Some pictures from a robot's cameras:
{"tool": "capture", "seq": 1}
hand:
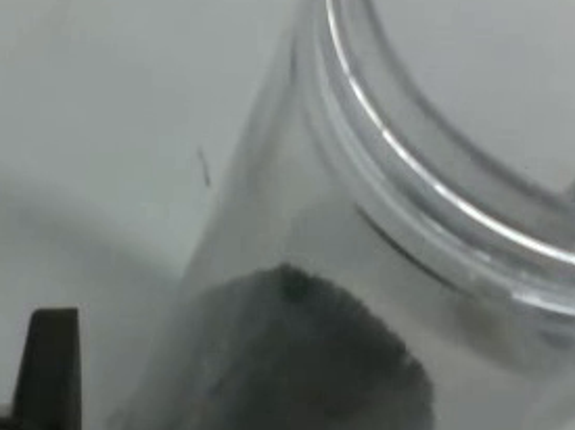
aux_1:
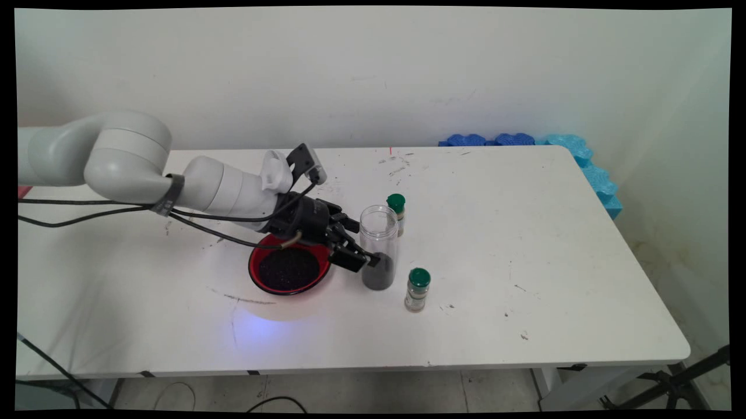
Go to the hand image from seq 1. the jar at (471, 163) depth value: 13.0cm
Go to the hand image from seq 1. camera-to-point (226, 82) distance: 34.0cm
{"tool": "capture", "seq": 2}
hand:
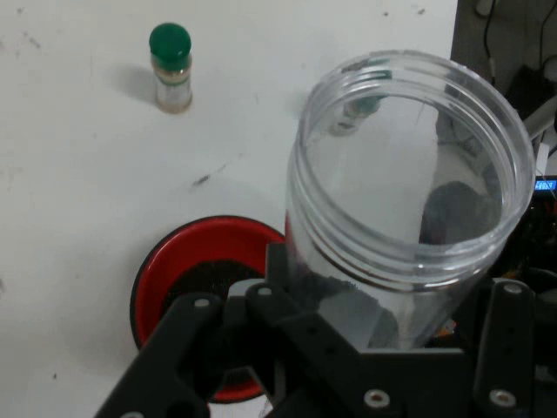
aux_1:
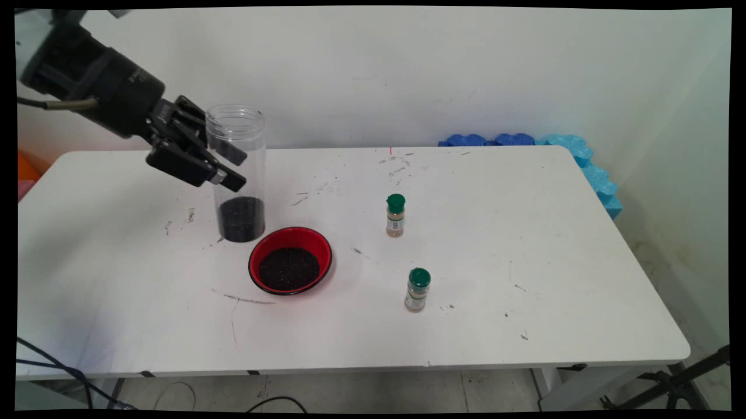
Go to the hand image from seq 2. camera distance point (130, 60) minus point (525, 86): -68.0cm
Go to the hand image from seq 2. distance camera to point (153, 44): 46.4cm
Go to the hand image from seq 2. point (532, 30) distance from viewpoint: 132.7cm
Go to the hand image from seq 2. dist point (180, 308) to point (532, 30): 143.9cm
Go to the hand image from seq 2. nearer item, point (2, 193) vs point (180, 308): point (180, 308)
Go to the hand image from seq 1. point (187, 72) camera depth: 33.8cm
